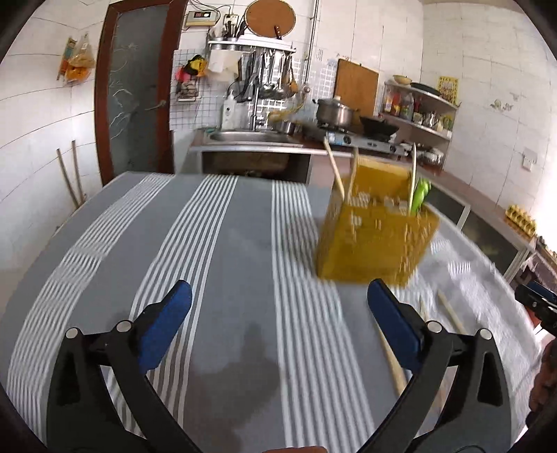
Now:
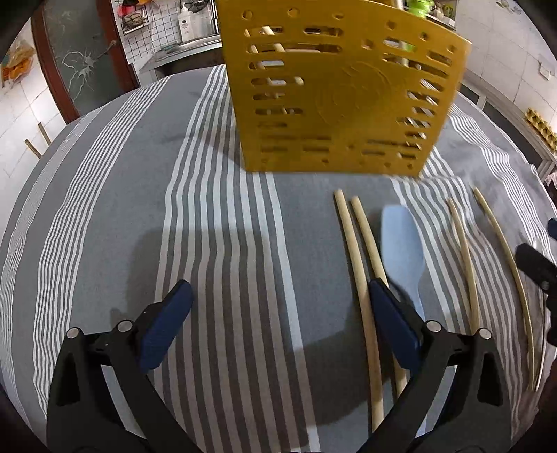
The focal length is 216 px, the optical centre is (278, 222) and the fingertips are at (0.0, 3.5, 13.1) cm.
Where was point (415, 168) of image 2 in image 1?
[403, 281]
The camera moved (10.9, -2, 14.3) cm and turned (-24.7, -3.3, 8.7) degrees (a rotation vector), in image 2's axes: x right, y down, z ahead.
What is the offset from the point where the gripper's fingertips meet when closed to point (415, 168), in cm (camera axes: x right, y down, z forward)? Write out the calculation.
Match in image 1: (403, 281)
Lens distortion: too large to triangulate
Depth ≈ 14.8 cm
Right of the camera ≈ 11.4 cm
Down from the camera ≈ -4.4 cm
From the fingertips = (right, down, depth) - fingertips = (11.4, -4.4, 14.8) - (0.0, 3.5, 13.1) = (11.4, -7.9, 1.7) cm
Would the fingertips close on that exact spot? no
